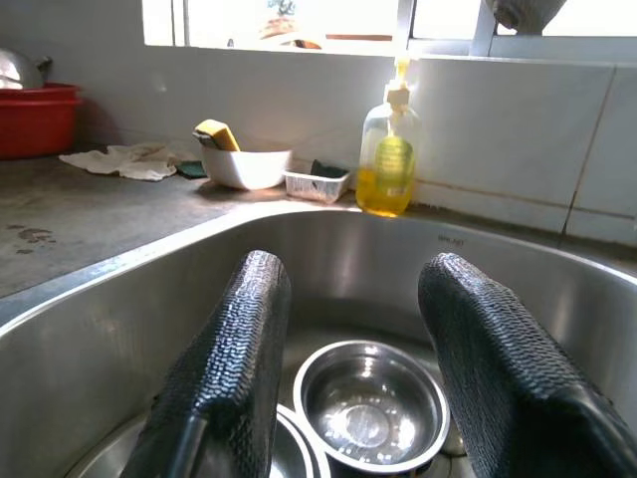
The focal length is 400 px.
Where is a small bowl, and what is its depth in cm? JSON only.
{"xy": [370, 403], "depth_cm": 47.5}
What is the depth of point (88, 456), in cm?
30.1
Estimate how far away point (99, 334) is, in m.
0.299
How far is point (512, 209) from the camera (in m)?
0.505
